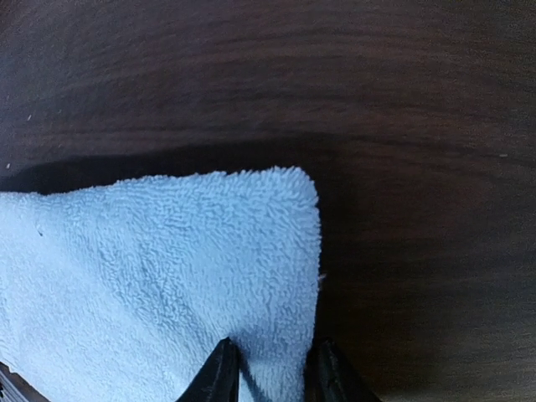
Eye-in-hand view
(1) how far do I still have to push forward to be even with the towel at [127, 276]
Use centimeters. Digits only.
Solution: 1.8
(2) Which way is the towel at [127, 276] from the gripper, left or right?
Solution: left
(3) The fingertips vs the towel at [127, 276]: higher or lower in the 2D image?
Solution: lower
